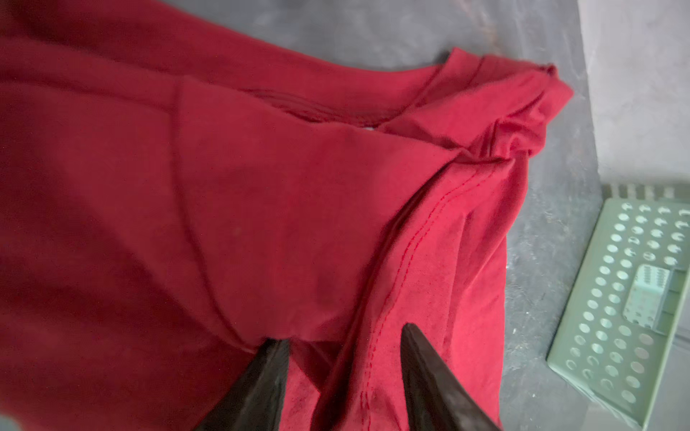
Say the red t-shirt at (x=156, y=146) is blown leftward. Does it drift toward the middle or the edge of the image?
the edge
Suppose the left side of the image were blacked out. Would the part of the red t-shirt at (x=156, y=146) be hidden?
yes
If the image were rotated by two quarter turns, would the mint-green basket at (x=619, y=322) sit on the left or right?
left
